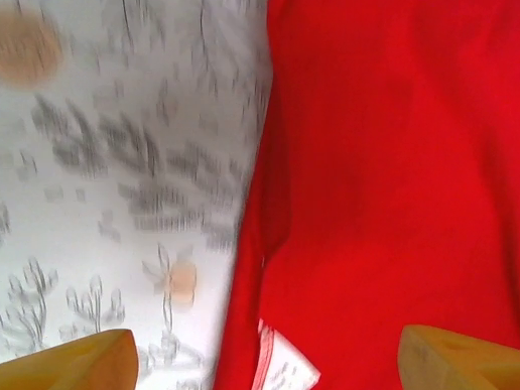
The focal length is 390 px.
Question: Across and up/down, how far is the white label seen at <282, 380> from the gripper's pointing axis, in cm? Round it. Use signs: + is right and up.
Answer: (1, -7)

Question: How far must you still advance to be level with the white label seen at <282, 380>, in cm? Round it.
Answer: 5

